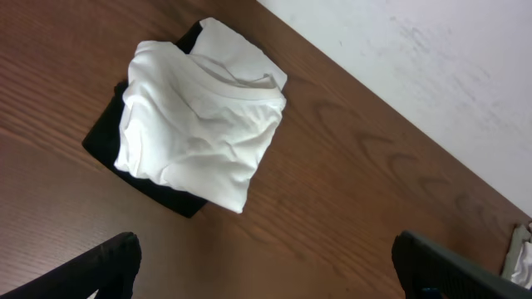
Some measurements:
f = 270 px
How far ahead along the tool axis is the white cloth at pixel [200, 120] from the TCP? 23.4 cm
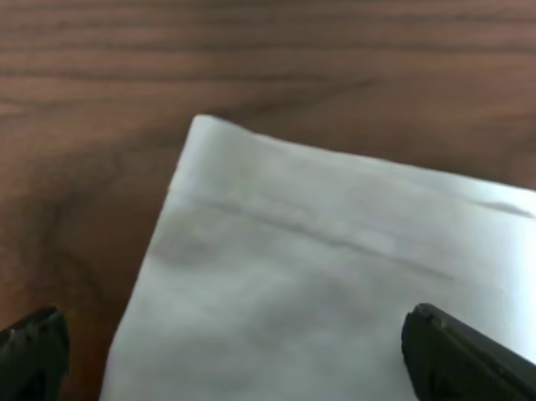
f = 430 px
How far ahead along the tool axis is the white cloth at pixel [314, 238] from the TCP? 2.2 cm
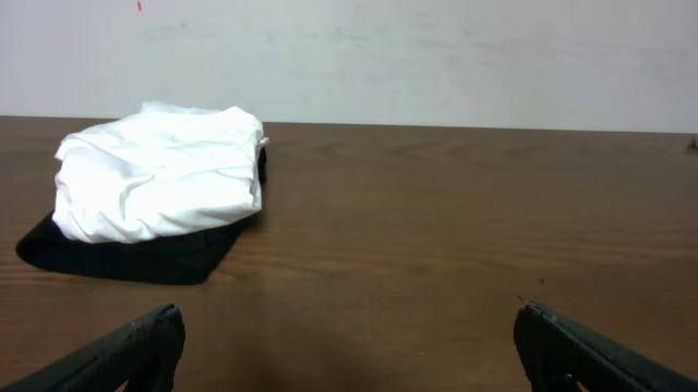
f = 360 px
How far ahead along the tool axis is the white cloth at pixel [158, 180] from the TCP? 21.4 cm
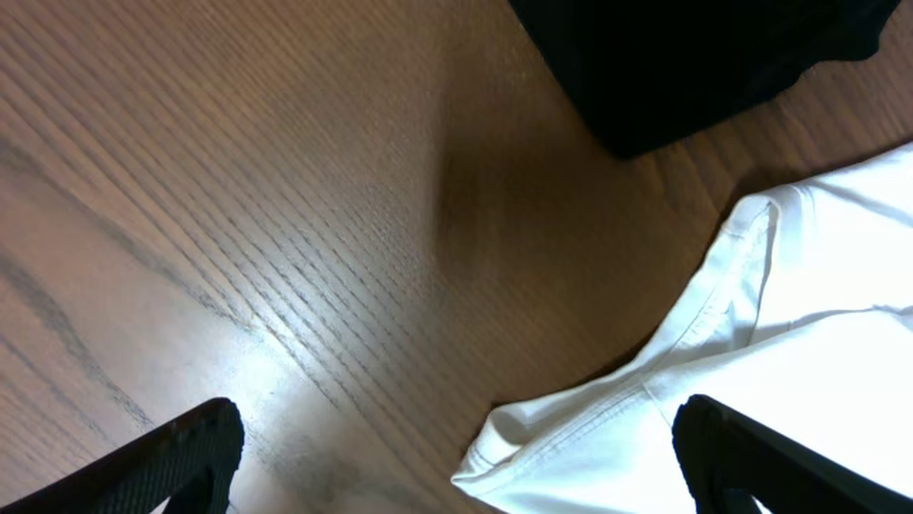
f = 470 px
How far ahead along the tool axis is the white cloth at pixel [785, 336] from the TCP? 11.0 cm
